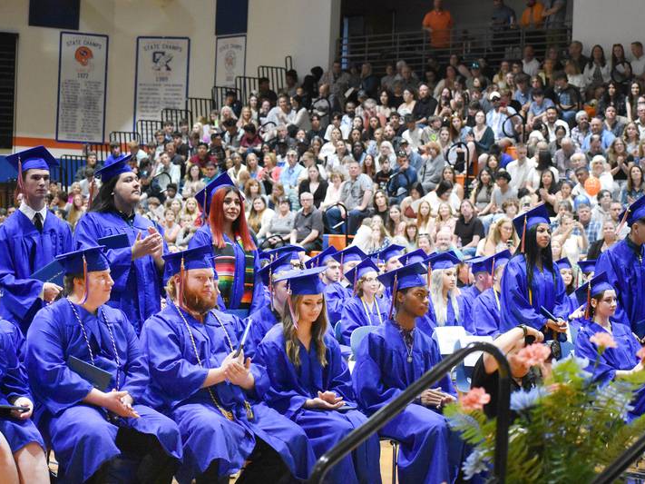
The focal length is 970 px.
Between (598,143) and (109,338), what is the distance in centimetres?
929

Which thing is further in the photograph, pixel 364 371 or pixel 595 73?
pixel 595 73

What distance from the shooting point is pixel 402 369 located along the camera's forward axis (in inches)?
210

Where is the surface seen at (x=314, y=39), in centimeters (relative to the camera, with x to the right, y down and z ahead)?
(-18, -438, 2110)

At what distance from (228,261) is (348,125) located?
37.2 feet

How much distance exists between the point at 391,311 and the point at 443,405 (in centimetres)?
68

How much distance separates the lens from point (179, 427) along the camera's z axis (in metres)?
4.64

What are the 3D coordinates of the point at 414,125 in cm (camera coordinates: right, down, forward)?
(144, -183, 1530)

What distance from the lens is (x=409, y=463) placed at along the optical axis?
4.99 m

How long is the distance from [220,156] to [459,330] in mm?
11535

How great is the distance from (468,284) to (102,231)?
189 inches

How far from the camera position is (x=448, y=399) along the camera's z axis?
5.21 metres

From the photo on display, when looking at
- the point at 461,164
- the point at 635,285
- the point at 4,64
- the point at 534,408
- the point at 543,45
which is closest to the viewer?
the point at 534,408

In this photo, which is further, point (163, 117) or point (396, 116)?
point (163, 117)

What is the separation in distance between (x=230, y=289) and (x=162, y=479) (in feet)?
5.07

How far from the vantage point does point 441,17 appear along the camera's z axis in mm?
19411

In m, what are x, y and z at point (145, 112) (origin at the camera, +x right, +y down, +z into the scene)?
(-4.22, -3.10, 23.30)

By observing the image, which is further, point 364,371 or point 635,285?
point 635,285

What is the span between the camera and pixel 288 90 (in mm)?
20197

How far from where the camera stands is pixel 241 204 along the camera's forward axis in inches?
234

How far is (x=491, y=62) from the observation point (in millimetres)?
18495

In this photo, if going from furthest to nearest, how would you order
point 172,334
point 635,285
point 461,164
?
point 461,164
point 635,285
point 172,334

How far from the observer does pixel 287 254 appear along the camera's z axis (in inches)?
275
